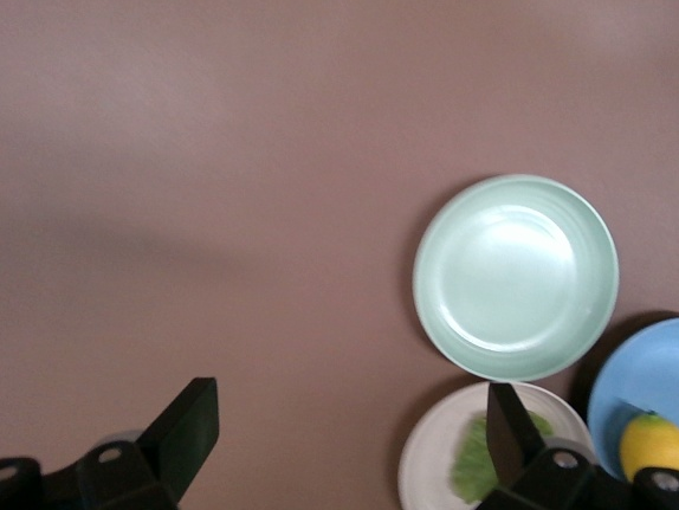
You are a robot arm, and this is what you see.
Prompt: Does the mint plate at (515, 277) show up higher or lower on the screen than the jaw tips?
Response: higher

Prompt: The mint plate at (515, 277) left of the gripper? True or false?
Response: false

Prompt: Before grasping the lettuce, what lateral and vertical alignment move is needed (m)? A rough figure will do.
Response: right by 0.10 m / down by 0.21 m

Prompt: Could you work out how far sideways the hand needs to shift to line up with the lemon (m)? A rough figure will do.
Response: right by 0.27 m

